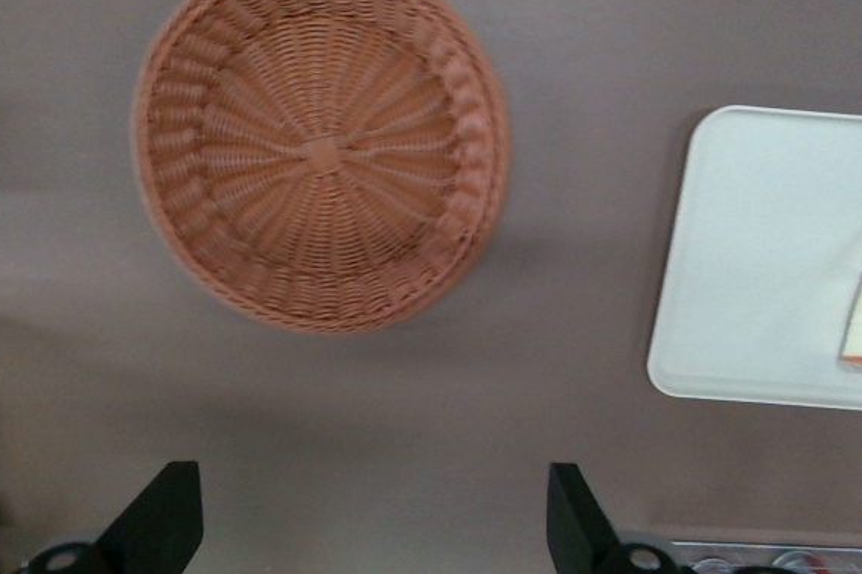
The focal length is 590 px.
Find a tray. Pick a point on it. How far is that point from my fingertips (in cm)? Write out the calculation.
Where the fingertips would meet: at (379, 471), depth ≈ 16.3 cm
Tray: at (771, 259), depth ≈ 52.7 cm
Forward = object depth − fingertip depth = 52.7 − 16.3 = 36.4 cm
Right of the fingertips ≈ 32.5 cm
Down from the fingertips ≈ -7.3 cm
Distance = √(forward² + right² + down²) = √(36.4² + 32.5² + (-7.3)²) = 49.3 cm
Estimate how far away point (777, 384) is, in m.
0.561
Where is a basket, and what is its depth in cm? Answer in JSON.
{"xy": [320, 139], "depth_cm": 48.9}
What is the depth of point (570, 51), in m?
0.484
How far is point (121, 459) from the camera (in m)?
0.600
